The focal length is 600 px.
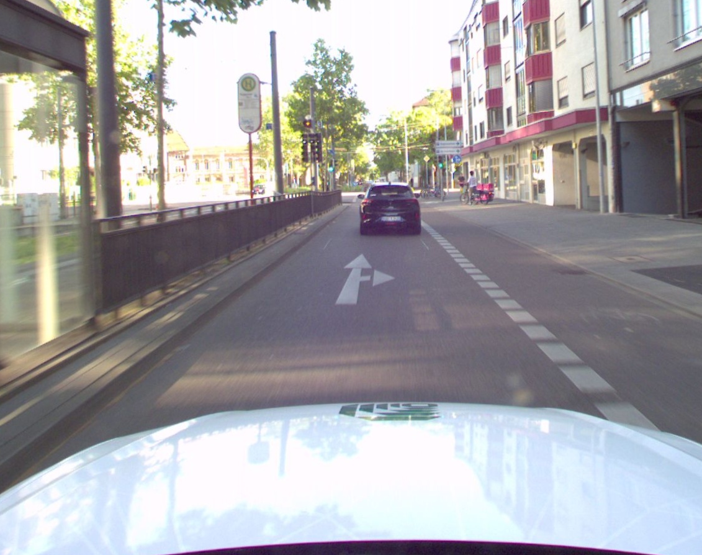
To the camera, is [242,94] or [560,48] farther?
[560,48]

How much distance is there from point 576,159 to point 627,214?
570cm

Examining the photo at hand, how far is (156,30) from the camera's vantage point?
335 inches

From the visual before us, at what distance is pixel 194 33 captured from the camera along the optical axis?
842 centimetres

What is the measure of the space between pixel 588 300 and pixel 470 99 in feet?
151

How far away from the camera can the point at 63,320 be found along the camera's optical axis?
602 centimetres

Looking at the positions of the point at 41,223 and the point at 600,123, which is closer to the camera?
the point at 41,223

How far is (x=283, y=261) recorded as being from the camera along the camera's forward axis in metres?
11.3

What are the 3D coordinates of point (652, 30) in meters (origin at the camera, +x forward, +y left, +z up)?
(16.70, -9.08, 7.25)

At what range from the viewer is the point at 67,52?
4.85 meters

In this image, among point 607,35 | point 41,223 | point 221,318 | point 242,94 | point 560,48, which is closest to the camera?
point 41,223

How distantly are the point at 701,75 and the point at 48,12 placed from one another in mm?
15494

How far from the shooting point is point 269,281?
8989 mm

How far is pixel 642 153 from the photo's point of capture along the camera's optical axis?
66.5ft

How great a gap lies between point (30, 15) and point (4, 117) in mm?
88469

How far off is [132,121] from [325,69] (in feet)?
39.9

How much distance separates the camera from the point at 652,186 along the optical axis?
20443mm

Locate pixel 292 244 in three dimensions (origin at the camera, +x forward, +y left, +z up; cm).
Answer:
(1296, 122, 75)

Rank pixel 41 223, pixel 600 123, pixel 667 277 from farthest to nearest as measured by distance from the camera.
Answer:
pixel 600 123, pixel 667 277, pixel 41 223

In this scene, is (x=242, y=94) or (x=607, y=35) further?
(x=607, y=35)

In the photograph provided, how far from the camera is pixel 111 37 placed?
7.01 meters

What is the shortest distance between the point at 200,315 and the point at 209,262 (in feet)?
8.12

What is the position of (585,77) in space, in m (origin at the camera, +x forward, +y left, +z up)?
(22.69, -9.39, 7.86)
